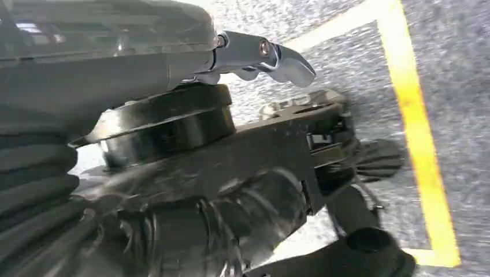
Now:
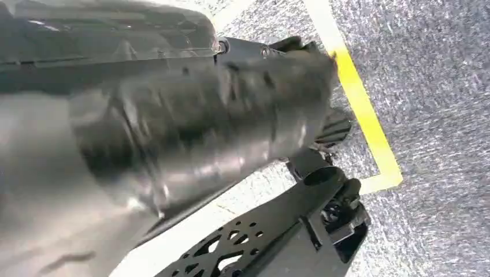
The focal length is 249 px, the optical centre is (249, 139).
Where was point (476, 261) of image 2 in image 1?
out of view
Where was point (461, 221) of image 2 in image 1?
out of view
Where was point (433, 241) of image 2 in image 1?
out of view
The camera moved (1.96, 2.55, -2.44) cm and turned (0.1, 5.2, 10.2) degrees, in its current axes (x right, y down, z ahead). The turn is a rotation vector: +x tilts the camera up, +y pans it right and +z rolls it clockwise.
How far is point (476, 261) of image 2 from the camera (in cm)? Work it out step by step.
In image 1: out of view, so can't triangulate
Estimated depth: about 14.9 cm
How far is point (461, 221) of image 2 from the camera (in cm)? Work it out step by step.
In image 1: out of view, so can't triangulate
Estimated depth: about 14.3 cm
